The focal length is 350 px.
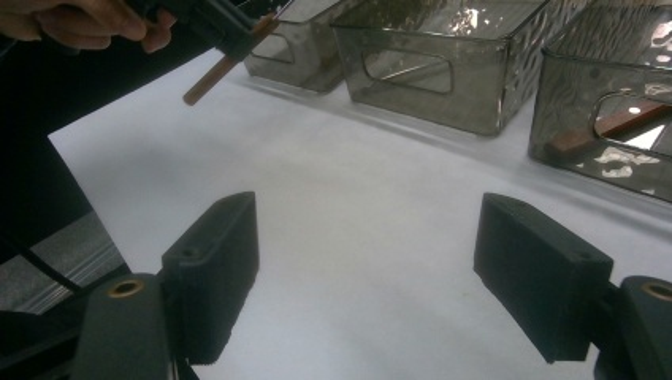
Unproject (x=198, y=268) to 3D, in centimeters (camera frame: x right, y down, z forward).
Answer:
(-2.5, 1.5, 6.4)

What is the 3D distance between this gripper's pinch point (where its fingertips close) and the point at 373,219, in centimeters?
12.3

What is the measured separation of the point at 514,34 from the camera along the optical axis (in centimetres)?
21.1

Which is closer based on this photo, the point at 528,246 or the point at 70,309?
the point at 528,246

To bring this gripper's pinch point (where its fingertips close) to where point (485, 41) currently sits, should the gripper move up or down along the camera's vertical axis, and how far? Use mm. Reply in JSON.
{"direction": "up", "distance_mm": 99}

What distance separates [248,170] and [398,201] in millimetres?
140

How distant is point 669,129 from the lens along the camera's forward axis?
22.4cm

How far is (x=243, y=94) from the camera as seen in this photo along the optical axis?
0.414 metres

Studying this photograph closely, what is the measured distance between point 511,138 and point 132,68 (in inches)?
42.48

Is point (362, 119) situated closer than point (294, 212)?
No

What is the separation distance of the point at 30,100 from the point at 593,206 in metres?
1.315

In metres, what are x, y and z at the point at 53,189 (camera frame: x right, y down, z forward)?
(-0.964, -0.002, 1.167)

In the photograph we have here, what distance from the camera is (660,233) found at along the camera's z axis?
0.181 m

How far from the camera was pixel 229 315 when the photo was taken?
7.5cm

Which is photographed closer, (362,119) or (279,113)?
(362,119)

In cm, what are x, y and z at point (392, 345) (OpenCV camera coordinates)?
(2.9, 7.9, 17.3)

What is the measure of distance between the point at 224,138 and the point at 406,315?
0.257 metres

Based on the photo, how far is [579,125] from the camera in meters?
0.197

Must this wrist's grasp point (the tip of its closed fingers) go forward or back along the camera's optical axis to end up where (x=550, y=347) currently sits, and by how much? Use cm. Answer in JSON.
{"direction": "back", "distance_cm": 3.8}

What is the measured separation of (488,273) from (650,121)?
0.220m

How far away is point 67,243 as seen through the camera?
1242mm

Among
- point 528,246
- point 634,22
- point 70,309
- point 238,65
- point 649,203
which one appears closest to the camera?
point 528,246

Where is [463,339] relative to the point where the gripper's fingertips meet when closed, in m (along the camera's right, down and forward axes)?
(0.054, 0.067, 0.056)

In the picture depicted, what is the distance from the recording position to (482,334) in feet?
0.548

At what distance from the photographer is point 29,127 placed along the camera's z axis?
3.363 ft

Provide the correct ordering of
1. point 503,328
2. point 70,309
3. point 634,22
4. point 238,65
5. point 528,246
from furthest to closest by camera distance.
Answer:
point 238,65, point 70,309, point 634,22, point 503,328, point 528,246

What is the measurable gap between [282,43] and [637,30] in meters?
0.333
